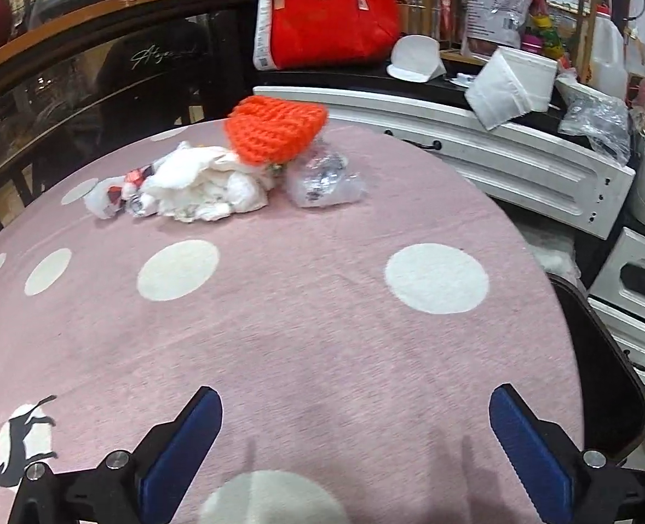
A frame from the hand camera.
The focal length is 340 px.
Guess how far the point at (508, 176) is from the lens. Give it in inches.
about 19.9 in
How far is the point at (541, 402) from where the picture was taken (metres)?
about 0.141 m
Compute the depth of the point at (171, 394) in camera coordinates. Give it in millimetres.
about 168 mm
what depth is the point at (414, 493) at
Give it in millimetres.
about 119 mm
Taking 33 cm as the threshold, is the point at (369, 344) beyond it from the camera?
no
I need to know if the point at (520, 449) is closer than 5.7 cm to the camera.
no
